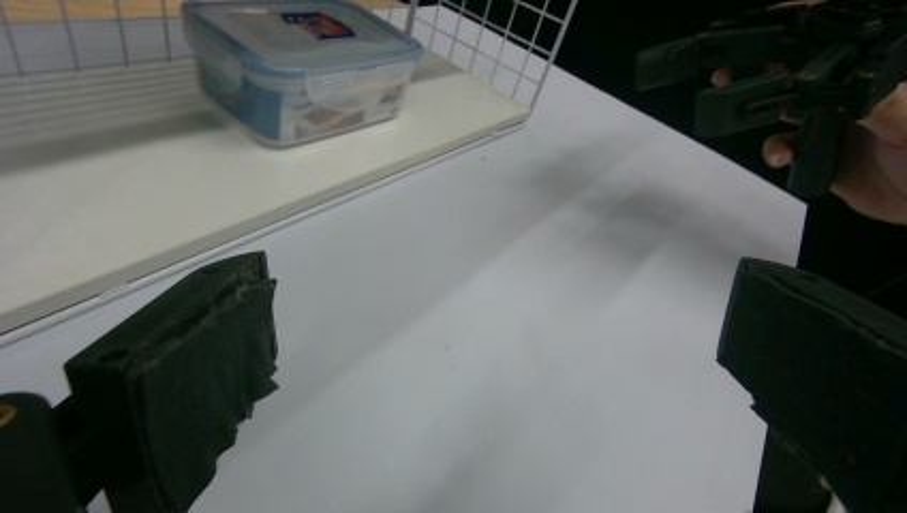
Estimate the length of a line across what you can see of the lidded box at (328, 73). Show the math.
Actual span ≈ 12.4 cm
Opposite edges: (200, 73), (411, 73)
Apparent span = 411 - 200 = 211 px
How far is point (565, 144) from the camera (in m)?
0.42
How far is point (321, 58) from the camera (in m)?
0.25
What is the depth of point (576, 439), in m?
0.20
